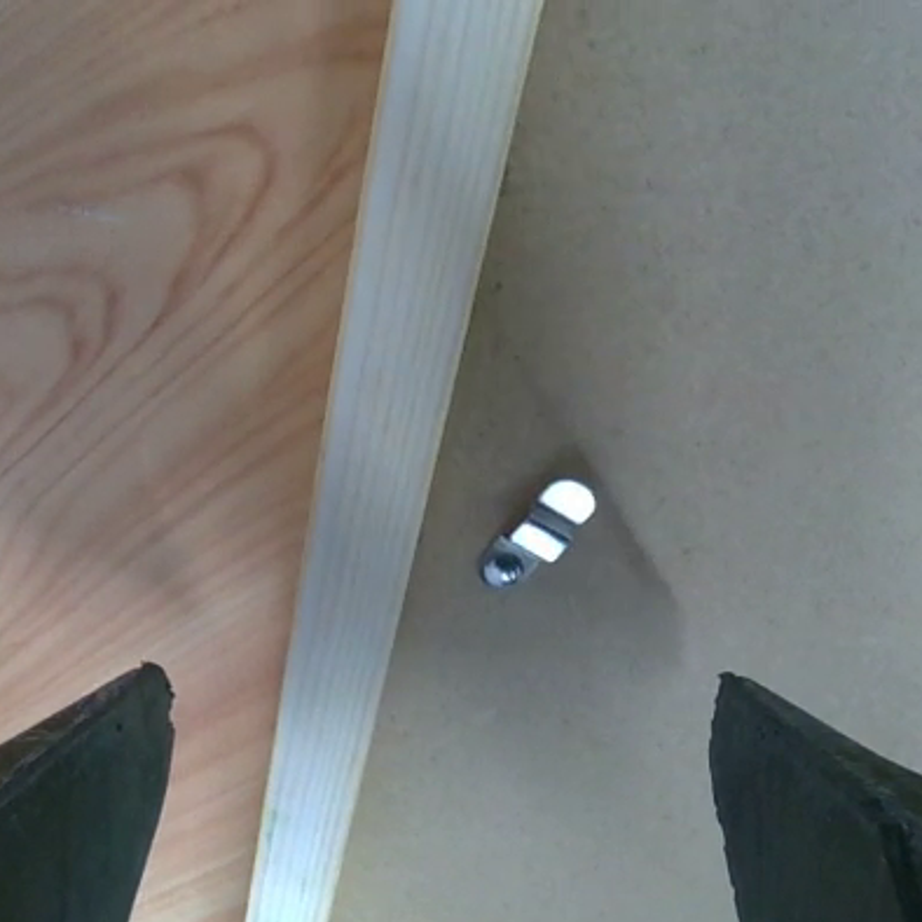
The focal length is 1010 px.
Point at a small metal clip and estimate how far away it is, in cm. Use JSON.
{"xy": [534, 544], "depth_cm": 15.7}
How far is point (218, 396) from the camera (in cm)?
14.6
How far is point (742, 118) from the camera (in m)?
0.125
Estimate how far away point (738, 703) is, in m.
0.134
